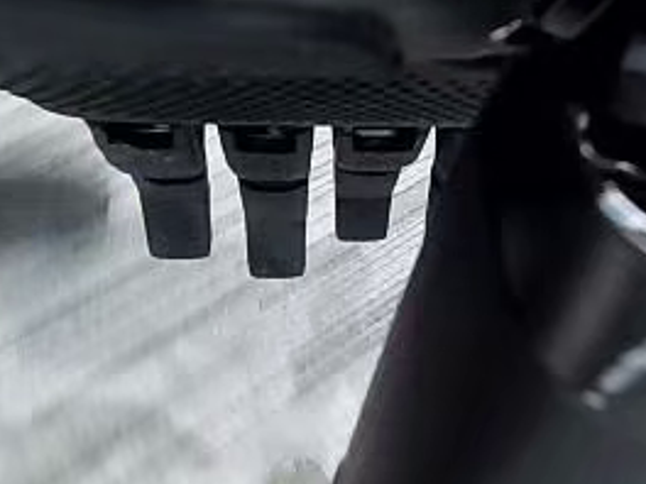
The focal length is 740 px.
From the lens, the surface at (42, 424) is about 60.7 centimetres away.
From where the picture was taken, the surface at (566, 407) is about 6.5 centimetres away.
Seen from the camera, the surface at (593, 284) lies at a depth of 6.2 centimetres.
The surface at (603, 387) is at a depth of 6.3 centimetres.
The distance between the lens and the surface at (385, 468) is 8.9 centimetres.
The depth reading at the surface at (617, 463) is 6.4 centimetres.
